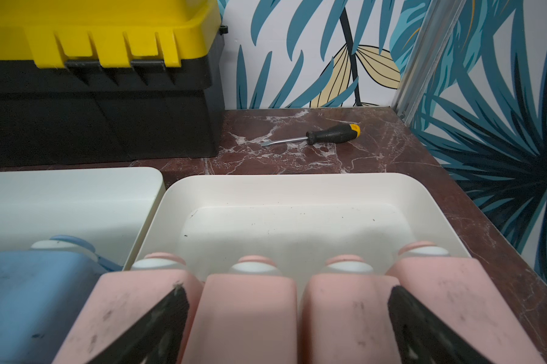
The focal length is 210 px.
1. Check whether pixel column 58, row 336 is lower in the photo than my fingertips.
Yes.
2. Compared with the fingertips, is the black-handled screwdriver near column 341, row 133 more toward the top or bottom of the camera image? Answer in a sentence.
The black-handled screwdriver near column 341, row 133 is nearer the top of the camera image than the fingertips.
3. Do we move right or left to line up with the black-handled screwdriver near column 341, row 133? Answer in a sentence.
The side of the gripper that the black-handled screwdriver near column 341, row 133 is on is the right.
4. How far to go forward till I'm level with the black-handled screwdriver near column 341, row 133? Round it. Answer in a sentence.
The remaining forward travel before the fingers are even with the black-handled screwdriver near column 341, row 133 is 0.26 metres.
